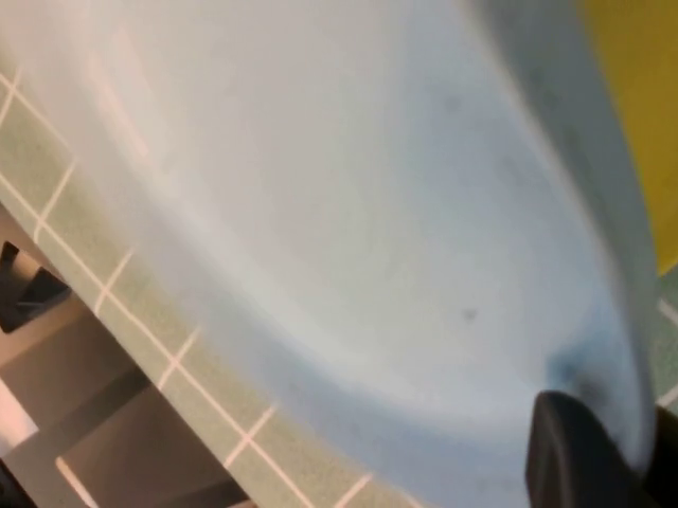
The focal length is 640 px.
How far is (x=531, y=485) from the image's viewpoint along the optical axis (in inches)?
4.48

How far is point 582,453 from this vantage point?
3.54 inches

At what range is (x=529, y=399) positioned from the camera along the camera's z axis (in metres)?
0.14

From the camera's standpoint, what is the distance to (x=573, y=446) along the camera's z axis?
92 millimetres

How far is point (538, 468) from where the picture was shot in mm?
108

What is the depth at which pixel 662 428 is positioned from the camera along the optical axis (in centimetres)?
9.7

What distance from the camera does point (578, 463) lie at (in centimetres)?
8.7

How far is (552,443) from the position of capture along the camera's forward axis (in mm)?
97

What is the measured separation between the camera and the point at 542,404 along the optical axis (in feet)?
0.36
